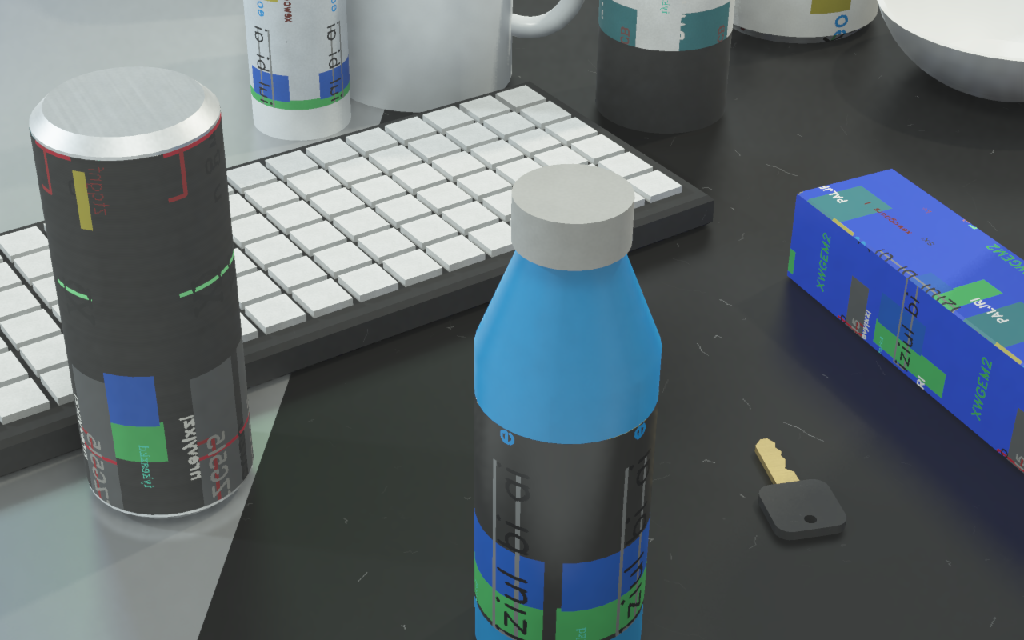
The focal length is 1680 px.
The length of the can near [146, 286] is about 13.9 cm.
As for the bottle near [565, 418] and the key, the farther away is the key.
From the image, the width of the can near [146, 286] is estimated at 5.2 cm.
The camera's distance to the can near [146, 286] comes out to 47.5 cm.
